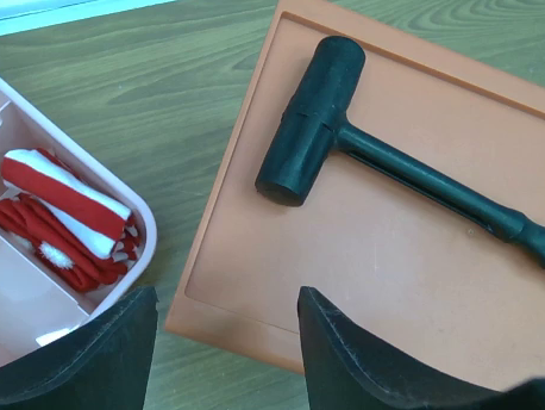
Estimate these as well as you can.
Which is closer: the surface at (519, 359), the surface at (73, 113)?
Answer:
surface at (519, 359)
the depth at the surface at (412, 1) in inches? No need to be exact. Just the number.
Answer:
16
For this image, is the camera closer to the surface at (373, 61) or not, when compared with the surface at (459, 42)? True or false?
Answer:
true
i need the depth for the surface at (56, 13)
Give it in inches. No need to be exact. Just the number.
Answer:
14
